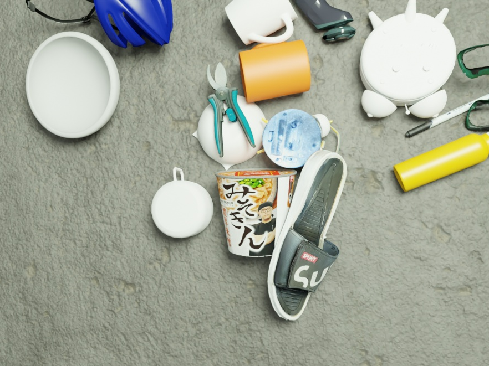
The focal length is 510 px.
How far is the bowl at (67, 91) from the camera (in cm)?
88.4
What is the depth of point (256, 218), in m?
0.72
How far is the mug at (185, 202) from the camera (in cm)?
83.5
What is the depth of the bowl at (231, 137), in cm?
82.1
